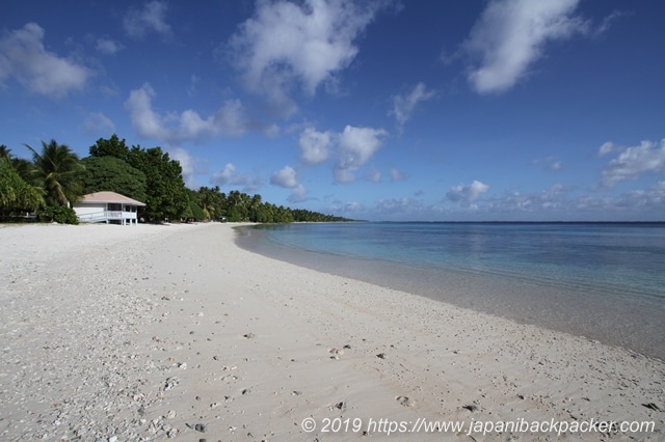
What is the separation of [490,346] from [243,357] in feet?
13.2

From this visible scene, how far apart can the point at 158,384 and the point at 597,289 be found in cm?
1360

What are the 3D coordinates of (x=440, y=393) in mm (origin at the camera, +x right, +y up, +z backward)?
(1237, -1990, -3719)

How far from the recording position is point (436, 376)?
4.16 m

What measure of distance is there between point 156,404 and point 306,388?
1.50 meters

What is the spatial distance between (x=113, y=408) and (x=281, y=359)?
1.90 metres

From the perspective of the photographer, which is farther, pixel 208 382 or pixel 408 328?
pixel 408 328

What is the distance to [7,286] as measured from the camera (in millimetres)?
7312

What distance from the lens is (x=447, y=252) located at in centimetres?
2445

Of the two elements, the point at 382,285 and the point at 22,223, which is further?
the point at 22,223

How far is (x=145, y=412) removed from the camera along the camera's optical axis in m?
2.97

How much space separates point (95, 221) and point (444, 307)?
48.8m

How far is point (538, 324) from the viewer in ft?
23.9

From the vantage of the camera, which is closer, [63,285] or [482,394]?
[482,394]

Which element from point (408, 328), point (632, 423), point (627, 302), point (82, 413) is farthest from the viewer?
point (627, 302)

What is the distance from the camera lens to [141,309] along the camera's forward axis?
6.15 meters

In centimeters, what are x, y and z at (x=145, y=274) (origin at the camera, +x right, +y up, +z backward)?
(-566, -162, -981)

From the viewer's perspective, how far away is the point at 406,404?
136 inches

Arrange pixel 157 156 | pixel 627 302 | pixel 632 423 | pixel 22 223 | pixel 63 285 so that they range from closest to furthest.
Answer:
pixel 632 423 < pixel 63 285 < pixel 627 302 < pixel 22 223 < pixel 157 156

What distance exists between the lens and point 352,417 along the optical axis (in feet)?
10.5

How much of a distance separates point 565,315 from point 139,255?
51.4 feet

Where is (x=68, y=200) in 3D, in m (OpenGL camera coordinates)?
(-31.67, 2.43, -38.72)

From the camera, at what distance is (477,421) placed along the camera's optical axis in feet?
10.7
